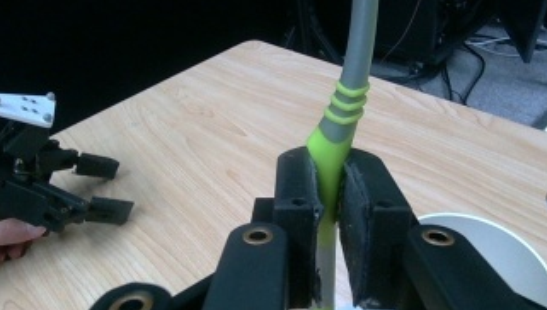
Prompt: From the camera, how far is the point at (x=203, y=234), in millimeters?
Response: 344

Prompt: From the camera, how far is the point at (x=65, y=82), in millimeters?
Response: 944

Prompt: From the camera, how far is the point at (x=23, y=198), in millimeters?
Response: 306

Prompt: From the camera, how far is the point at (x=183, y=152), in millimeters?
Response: 450

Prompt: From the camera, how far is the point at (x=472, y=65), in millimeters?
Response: 1670

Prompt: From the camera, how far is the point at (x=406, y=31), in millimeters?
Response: 1498

